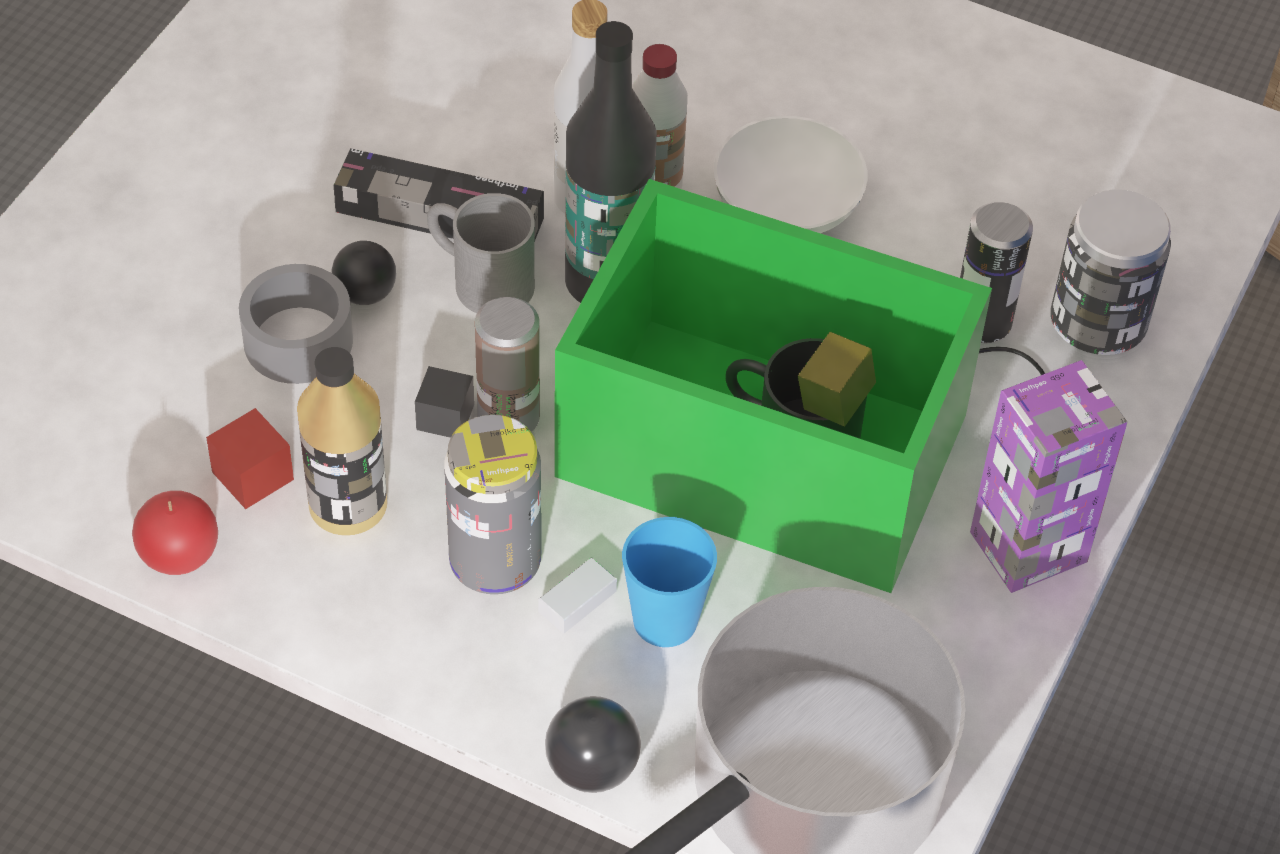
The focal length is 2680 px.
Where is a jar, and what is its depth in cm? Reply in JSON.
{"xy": [493, 504], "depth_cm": 207.3}
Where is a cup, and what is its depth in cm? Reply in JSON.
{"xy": [668, 578], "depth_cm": 216.7}
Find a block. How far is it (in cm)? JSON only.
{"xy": [837, 378], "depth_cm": 215.6}
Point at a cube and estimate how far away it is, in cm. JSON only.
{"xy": [444, 401], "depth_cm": 224.9}
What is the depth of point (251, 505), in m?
2.226
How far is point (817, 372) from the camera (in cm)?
216.3
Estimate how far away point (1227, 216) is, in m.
2.455
